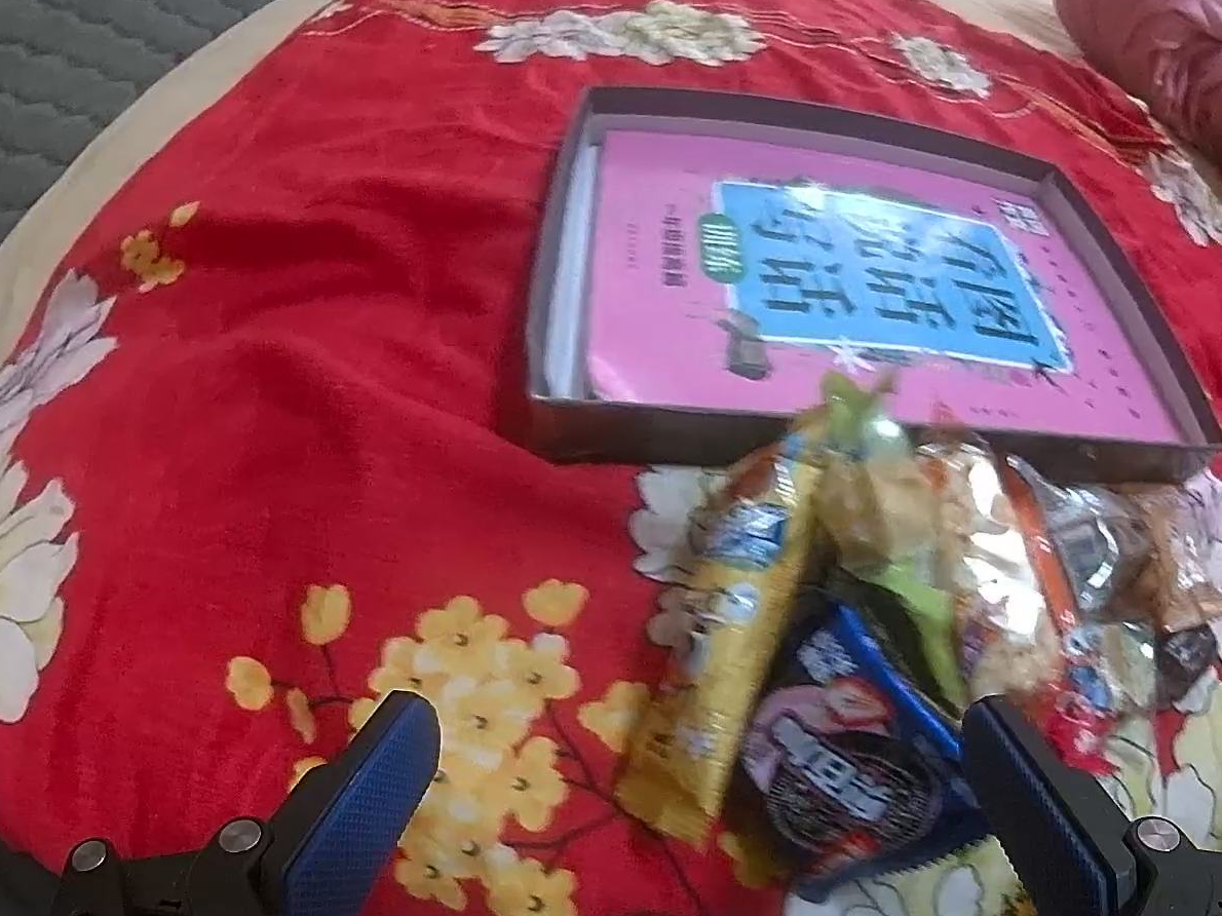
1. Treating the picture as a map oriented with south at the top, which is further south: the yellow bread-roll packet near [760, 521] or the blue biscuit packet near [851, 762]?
the yellow bread-roll packet
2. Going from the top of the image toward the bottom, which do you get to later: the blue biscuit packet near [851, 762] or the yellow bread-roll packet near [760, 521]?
the blue biscuit packet
